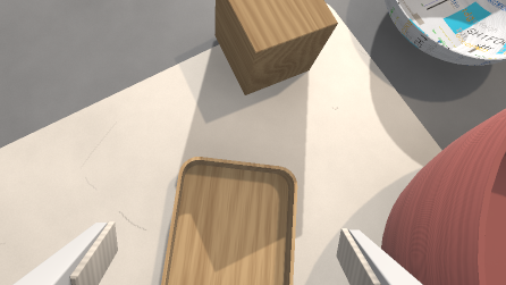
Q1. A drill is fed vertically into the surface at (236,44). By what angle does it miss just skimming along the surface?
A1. 0°

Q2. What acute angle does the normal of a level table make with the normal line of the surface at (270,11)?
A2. 0°

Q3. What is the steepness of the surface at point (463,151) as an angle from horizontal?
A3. 84°

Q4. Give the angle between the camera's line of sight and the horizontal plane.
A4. 72°

